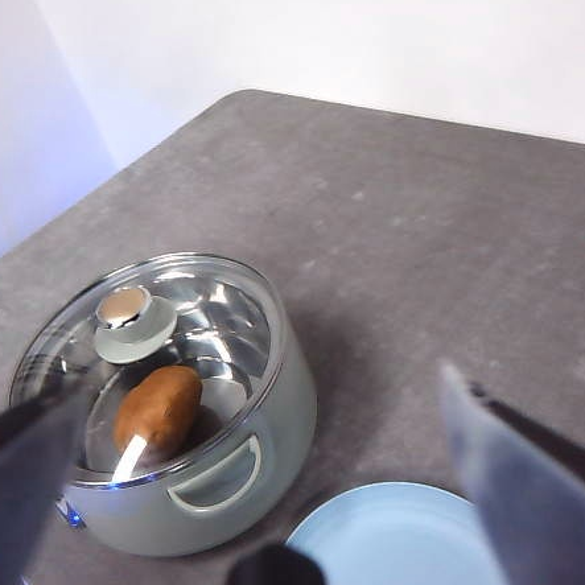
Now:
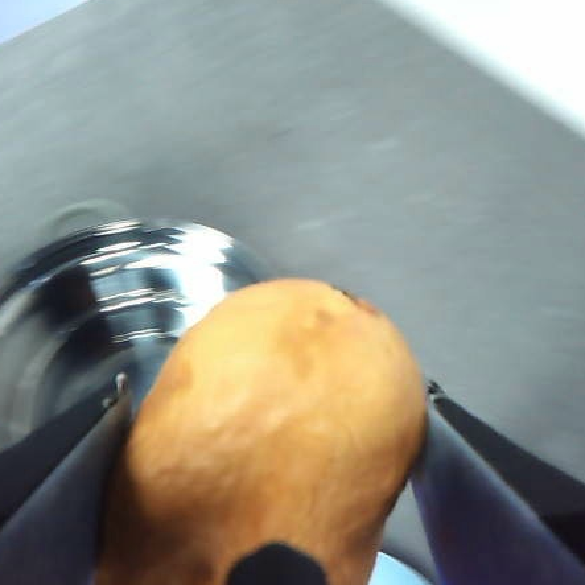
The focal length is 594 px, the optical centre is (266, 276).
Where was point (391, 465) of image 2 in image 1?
moved
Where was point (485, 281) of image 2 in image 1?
[464, 265]
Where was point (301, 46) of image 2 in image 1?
[277, 155]
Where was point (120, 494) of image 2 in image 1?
on the gripper
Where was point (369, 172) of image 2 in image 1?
[347, 218]
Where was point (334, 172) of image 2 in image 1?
[318, 226]
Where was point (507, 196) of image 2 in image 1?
[469, 200]
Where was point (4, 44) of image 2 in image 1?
[54, 220]
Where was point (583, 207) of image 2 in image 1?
[539, 189]
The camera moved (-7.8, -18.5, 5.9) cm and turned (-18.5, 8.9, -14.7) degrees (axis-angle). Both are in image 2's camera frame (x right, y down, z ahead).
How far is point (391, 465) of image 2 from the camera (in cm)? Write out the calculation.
In image 1: it moved, so can't triangulate
Depth ≈ 9.9 cm
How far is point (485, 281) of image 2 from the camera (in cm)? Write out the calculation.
In image 1: (464, 265)
Lens distortion: small
Corrected for the turn = (464, 265) rotated by (18.5, -8.9, 14.7) degrees = (394, 112)
Parallax in y = 112 - 281 = -169 px
Pixels from centre = 112 - 276 = -164 px
Depth = (focal length · move down - pixels from centre · move ahead) / parallax = (594 · (-18.5) - (-164) · 5.9) / (-169) = (-10989 - (-967.6)) / (-169) = -10021.4 / (-169) = 59.3 cm
